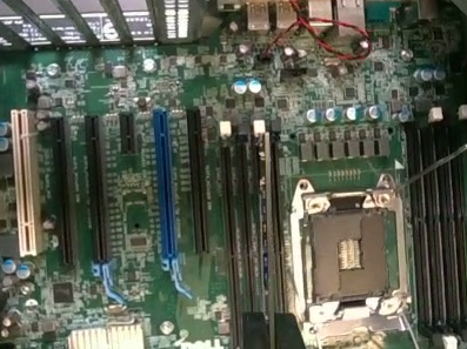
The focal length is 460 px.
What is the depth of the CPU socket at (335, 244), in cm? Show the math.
Physical size ≈ 7.8 cm
Edge pixels: (289, 247), (404, 241)
Size in pixels = √((404 - 289)² + (247 - 241)²) = 115 px
Distance = focal length · physical size / size in pixels = 460 · 7.8 / 115 = 31.2 cm
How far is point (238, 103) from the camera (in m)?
0.296
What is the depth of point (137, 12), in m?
0.231
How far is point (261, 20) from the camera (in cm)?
28.3
